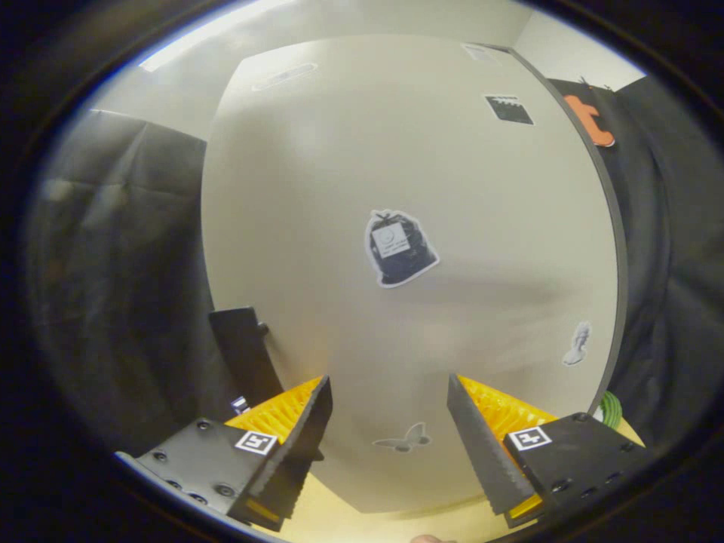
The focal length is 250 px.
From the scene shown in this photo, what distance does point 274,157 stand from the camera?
0.153 metres

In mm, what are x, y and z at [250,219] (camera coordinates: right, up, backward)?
(-76, 40, -153)

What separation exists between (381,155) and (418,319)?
12.3 cm

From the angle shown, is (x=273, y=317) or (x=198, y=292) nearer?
(x=273, y=317)

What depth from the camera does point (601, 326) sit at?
12.6 cm

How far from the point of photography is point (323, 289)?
148 mm

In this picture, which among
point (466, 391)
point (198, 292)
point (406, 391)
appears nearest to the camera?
point (466, 391)

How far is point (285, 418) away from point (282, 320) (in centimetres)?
7.2

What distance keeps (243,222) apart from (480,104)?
0.687ft

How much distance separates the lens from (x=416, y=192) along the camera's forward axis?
144mm

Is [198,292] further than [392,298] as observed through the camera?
Yes

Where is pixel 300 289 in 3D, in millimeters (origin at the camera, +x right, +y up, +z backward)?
(-38, -13, -149)

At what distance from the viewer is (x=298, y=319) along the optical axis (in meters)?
0.149

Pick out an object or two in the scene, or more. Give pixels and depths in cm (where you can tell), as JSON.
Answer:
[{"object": "shoe cabinet door", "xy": [433, 188], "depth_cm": 14.3}, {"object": "butterfly sticker", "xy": [406, 444], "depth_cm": 14.2}, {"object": "dark handle", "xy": [244, 354]}, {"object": "bag sticker", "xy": [399, 249], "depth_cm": 14.4}]

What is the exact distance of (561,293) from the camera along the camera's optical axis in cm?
13.3

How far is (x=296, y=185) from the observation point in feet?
0.495

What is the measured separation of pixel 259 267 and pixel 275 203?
4.9 centimetres

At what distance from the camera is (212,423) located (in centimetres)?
6.9
